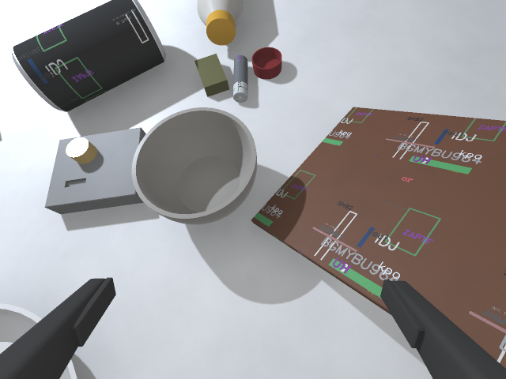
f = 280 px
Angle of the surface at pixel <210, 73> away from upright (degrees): 90
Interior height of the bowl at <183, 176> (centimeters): 4
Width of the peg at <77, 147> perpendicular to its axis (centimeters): 2
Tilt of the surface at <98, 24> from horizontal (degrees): 21
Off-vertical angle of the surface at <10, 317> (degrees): 49
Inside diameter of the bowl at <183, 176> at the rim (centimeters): 8
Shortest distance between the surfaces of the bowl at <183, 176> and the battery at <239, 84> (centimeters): 5
